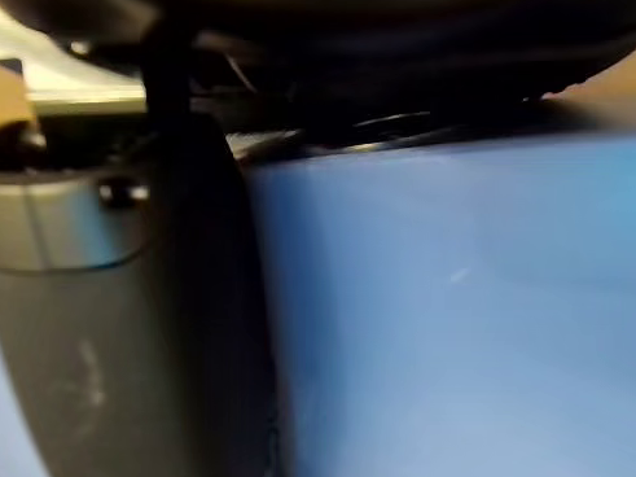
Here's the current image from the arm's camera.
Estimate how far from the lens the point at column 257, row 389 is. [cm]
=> 7.2
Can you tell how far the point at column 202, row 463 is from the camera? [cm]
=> 6.1
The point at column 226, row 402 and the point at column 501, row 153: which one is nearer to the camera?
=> point at column 226, row 402
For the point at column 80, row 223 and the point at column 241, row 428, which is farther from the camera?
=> point at column 241, row 428
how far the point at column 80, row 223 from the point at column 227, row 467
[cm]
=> 4.4
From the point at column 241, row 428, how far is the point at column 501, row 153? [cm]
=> 7.6
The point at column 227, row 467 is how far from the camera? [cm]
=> 6.5
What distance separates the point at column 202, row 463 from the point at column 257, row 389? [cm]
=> 1.5
